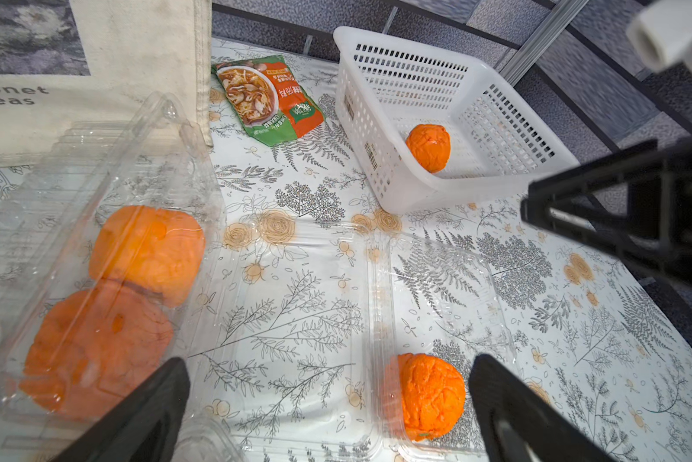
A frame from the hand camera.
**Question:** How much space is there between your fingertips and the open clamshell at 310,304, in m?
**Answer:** Something like 0.185m.

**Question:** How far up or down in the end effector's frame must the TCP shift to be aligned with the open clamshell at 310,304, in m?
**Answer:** Go 0.116m down.

